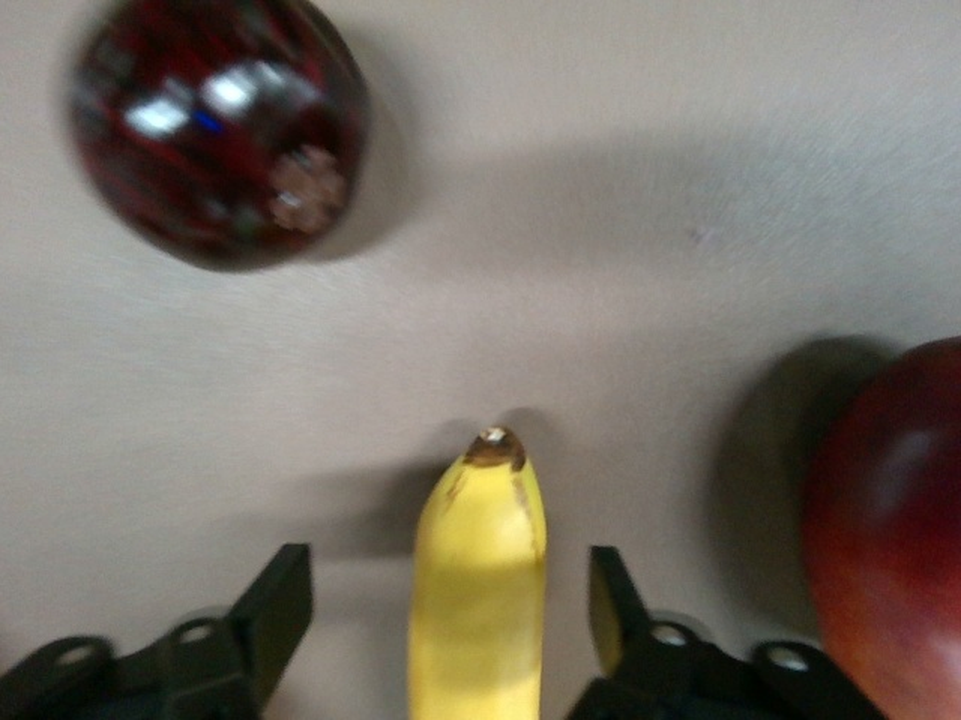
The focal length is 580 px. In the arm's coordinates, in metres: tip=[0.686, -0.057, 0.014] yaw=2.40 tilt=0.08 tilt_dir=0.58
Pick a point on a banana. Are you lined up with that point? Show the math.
Banana: at (475, 638)
Spot straight below the gripper: (448, 586)
Gap right in the picture ≈ 0.008 m
Gap up in the picture ≈ -0.002 m
Picture right, in the arm's axes = (cos(yaw), sin(yaw)) = (cos(2.40), sin(2.40)) = (-0.737, 0.675)
Picture up, in the arm's axes = (-sin(yaw), cos(yaw)) = (-0.675, -0.737)
Move = gap right × picture right + gap up × picture up = 0.008 × (-0.737, 0.675) + (-0.002) × (-0.675, -0.737) = (-0.005, 0.007) m
Target = tip + move = (0.686, -0.057) + (-0.005, 0.007) = (0.681, -0.050) m
Distance to move = √((-0.005)² + 0.007²) = 0.009 m
Lined up (within 0.02 m)? 0.009 < 0.02, so yes
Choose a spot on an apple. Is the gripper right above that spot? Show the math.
Apple: at (882, 483)
Spot straight below the gripper: (448, 586)
Gap right in the picture ≈ 0.099 m
Gap up in the picture ≈ 0.040 m
Picture right, in the arm's axes = (cos(yaw), sin(yaw)) = (cos(2.40), sin(2.40)) = (-0.737, 0.675)
Picture up, in the arm's axes = (-sin(yaw), cos(yaw)) = (-0.675, -0.737)
Move = gap right × picture right + gap up × picture up = 0.099 × (-0.737, 0.675) + 0.040 × (-0.675, -0.737) = (-0.100, 0.037) m
Target = tip + move = (0.686, -0.057) + (-0.100, 0.037) = (0.586, -0.020) m
Distance to move = √((-0.100)² + 0.037²) = 0.107 m
Lined up (within 0.02 m)? 0.107 ≥ 0.02, so no
